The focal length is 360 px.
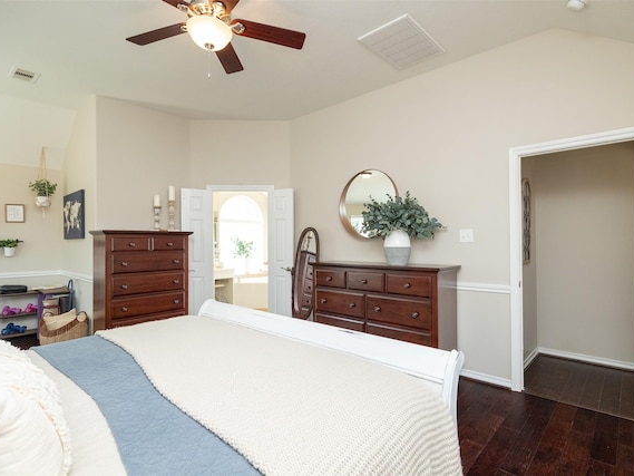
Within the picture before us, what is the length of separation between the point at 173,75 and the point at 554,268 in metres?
4.27

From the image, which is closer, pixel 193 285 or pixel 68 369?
pixel 68 369

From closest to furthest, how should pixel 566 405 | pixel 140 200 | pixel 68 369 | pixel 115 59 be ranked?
1. pixel 68 369
2. pixel 566 405
3. pixel 115 59
4. pixel 140 200

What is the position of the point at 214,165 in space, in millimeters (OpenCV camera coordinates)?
(-1306, -926, 4643)

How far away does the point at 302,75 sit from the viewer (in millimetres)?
3429

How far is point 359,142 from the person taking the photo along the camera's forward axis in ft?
12.9

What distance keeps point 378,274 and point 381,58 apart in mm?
1869

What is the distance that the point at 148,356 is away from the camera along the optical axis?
1518mm

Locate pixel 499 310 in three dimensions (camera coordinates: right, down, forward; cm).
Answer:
(151, 60, 292)

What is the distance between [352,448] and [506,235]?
255 cm

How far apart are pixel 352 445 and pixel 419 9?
8.73 ft

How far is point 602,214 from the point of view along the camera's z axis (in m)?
3.45

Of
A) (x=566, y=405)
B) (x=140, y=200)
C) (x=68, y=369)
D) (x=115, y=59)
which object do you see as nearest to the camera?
(x=68, y=369)

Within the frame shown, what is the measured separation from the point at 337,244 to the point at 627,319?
9.52ft

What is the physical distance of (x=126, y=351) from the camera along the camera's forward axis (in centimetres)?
164

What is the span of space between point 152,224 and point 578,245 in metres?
4.64

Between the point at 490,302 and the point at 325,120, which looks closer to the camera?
the point at 490,302

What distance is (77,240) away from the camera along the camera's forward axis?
4306 millimetres

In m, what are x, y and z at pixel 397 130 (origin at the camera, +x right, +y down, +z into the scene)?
(0.81, -1.08, 3.60)

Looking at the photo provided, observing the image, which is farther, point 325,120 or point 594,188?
point 325,120

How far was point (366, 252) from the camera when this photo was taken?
3863 millimetres

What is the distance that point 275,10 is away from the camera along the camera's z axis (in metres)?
2.45

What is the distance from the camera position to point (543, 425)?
7.49 ft
